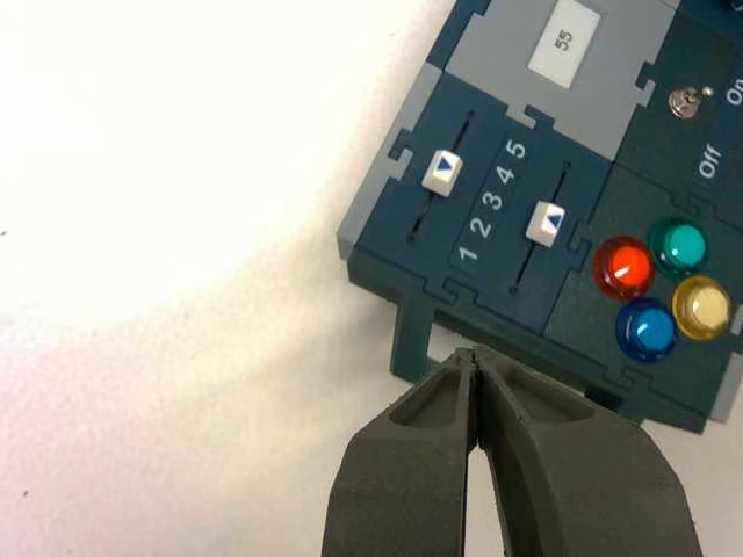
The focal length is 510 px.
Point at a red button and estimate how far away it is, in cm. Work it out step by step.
Location: (624, 263)
Opposite edges: (614, 238), (631, 297)
Span in pixels = √((631 - 614)² + (297 - 238)²) = 61 px
Actual span ≈ 3.1 cm
Distance from the camera = focal length × actual span / span in pixels = 510 × 3.1 / 61 = 25.9 cm
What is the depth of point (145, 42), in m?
0.313
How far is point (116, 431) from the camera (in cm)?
29.1
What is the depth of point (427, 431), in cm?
8.6
